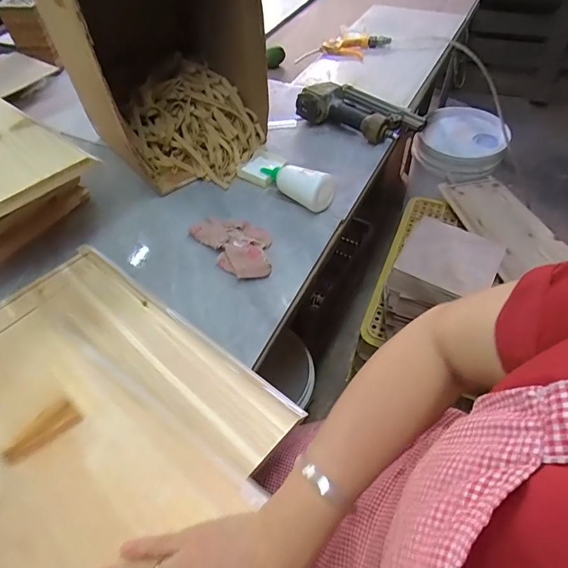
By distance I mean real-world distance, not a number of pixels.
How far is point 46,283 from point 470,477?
590mm

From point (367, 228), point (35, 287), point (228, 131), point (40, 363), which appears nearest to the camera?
point (40, 363)

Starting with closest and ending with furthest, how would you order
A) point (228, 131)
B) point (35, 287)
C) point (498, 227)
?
point (35, 287)
point (228, 131)
point (498, 227)

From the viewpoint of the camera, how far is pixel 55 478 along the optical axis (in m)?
0.398

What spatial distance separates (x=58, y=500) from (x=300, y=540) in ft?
0.800

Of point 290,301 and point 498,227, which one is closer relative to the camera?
point 290,301

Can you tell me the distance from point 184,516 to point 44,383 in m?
0.234

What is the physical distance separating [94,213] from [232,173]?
0.252 meters

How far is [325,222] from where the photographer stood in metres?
0.667

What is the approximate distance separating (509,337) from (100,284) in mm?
526

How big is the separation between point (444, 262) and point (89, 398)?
2.157 ft

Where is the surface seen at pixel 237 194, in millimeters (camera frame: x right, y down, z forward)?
(-85, -162, 716)

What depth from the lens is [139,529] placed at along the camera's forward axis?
0.360m

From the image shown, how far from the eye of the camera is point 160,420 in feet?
1.403

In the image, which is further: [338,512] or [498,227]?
[498,227]

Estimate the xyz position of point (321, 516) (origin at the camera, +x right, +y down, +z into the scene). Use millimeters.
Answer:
(30, 183, 311)

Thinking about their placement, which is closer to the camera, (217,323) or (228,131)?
(217,323)

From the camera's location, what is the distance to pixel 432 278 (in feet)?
2.493

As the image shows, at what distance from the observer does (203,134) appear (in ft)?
2.468

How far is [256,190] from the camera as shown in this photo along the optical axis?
2.342ft

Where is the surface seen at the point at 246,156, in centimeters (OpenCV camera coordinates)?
(-7.2, -24.5, 76.2)

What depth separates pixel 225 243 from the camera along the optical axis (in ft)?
1.982

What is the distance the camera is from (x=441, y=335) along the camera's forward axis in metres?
0.314
